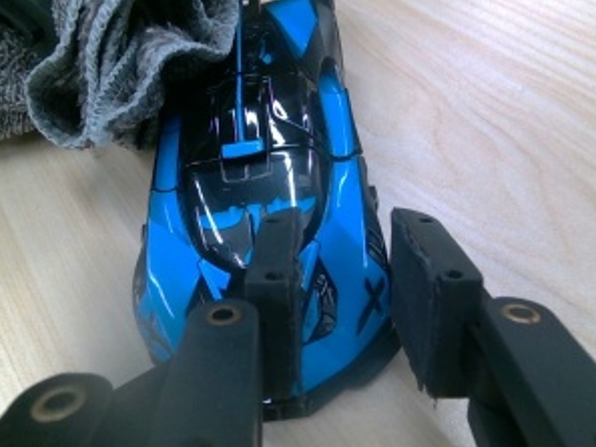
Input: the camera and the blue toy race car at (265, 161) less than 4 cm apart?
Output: no
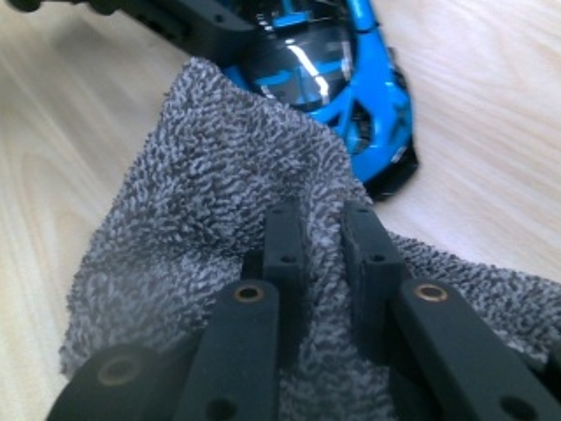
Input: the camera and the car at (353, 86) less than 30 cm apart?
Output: yes
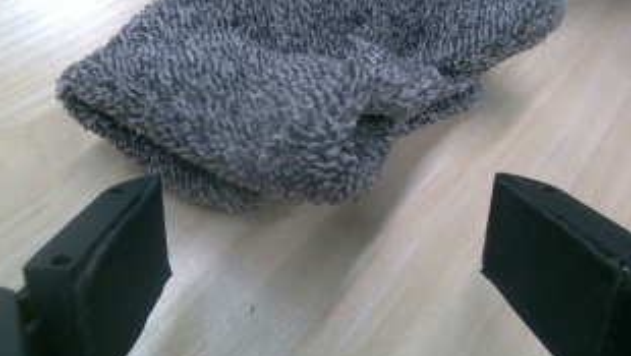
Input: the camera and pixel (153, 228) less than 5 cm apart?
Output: no
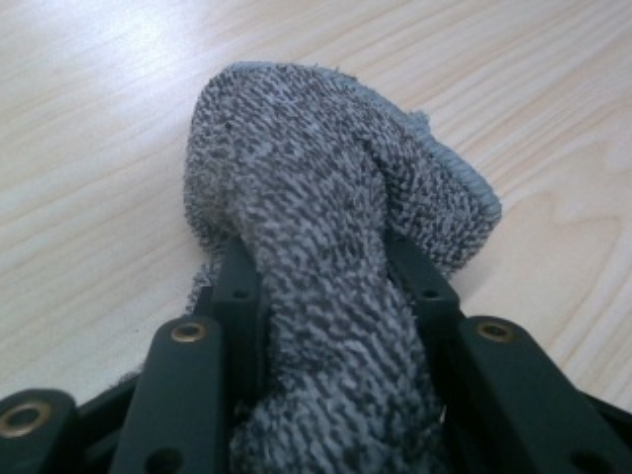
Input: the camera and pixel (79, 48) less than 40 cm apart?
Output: yes
